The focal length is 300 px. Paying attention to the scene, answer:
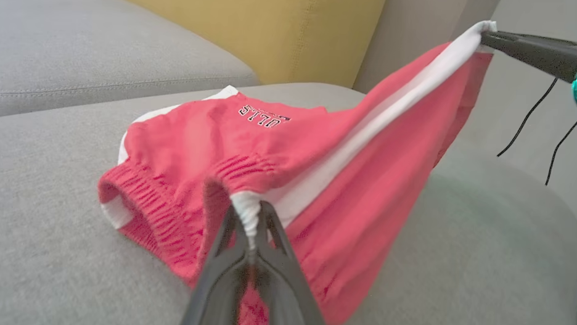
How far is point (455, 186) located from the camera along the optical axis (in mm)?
358

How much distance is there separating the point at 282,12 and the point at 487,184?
54.7 cm

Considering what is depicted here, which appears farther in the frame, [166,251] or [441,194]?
[441,194]

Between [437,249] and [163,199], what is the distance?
0.217 m

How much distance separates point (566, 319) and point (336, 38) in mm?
677

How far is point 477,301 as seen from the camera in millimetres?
222

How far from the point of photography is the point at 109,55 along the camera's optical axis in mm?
511

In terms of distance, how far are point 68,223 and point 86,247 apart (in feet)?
0.078

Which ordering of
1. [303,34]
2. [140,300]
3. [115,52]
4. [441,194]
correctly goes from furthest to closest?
[303,34] > [115,52] > [441,194] > [140,300]

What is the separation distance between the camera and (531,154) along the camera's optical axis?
0.906 metres

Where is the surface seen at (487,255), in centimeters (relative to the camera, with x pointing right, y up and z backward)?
(17.1, -8.1, -27.1)

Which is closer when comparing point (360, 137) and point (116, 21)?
point (360, 137)

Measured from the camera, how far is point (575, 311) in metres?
0.256

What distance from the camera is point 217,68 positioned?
2.100ft

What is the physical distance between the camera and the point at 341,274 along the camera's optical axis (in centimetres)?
14.3

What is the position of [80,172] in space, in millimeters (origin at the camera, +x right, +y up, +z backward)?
(-152, -7, -202)

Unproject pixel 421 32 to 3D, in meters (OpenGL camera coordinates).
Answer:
(0.329, 0.321, -0.813)

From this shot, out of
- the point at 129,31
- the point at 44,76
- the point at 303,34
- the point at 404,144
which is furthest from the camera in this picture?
the point at 303,34

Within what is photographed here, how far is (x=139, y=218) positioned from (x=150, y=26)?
70.7 cm

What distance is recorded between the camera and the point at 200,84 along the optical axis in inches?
23.44

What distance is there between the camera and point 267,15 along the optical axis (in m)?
0.730

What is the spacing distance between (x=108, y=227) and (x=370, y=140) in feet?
0.524

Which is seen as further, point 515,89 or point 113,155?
point 515,89
